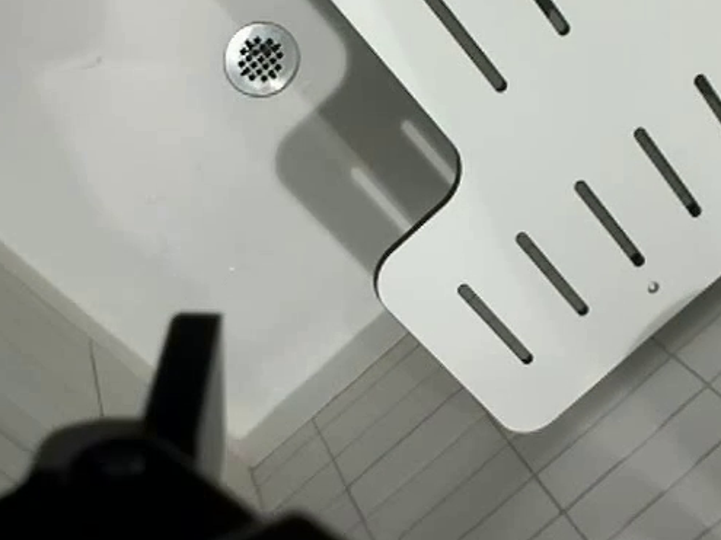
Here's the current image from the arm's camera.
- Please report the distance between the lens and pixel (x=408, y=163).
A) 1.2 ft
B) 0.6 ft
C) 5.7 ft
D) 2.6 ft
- C
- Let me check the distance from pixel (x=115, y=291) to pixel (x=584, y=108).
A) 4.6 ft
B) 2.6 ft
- B
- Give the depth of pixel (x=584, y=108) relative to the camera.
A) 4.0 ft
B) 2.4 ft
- A
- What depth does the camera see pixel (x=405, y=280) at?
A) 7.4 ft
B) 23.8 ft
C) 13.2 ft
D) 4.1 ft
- D
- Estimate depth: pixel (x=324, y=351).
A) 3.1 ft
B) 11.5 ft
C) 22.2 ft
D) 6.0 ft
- D
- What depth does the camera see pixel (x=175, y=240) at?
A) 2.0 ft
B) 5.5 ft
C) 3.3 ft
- B
